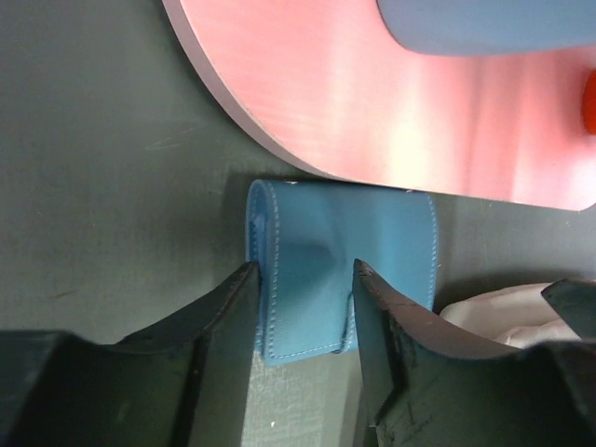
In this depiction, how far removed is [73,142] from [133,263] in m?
0.047

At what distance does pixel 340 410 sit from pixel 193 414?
16.6cm

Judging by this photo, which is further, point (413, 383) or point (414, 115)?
point (414, 115)

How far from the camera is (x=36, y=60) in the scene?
113 millimetres

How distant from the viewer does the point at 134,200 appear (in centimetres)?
13.4

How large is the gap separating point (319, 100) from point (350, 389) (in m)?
0.163

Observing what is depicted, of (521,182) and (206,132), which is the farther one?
(521,182)

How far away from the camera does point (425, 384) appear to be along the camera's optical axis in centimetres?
5.9

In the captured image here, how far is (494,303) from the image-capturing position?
0.784ft

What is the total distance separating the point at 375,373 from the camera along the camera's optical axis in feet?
0.329

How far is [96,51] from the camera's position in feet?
0.397

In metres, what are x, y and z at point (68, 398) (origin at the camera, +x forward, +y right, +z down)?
(0.038, -0.025, 0.018)

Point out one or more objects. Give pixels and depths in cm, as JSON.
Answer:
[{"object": "blue wallet", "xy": [307, 234], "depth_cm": 14.4}]

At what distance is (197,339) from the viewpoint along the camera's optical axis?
0.241 feet

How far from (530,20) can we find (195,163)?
0.125 m

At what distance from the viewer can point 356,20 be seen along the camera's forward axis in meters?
0.142

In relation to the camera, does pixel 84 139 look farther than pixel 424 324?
Yes

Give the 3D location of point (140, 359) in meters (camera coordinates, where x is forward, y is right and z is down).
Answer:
(0.046, -0.021, 0.017)
